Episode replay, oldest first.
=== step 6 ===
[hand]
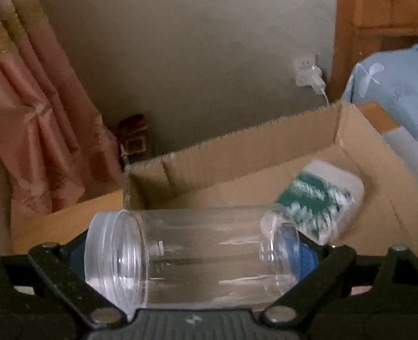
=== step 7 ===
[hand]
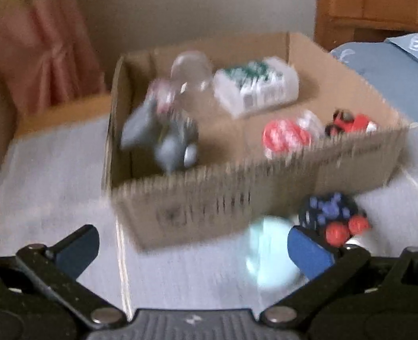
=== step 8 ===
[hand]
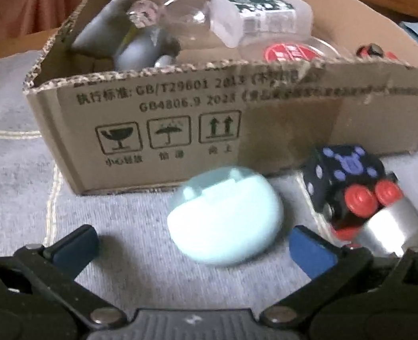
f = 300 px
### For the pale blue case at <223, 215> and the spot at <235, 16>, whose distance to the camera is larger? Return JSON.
{"answer": "spot at <235, 16>"}

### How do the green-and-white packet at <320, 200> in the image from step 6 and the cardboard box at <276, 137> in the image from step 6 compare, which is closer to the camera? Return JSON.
{"answer": "green-and-white packet"}

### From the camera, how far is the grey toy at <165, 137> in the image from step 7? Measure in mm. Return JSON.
{"answer_mm": 240}

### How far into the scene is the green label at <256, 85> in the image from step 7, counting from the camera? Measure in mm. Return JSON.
{"answer_mm": 307}

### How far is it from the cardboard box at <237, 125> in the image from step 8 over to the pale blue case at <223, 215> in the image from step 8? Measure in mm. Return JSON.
{"answer_mm": 43}

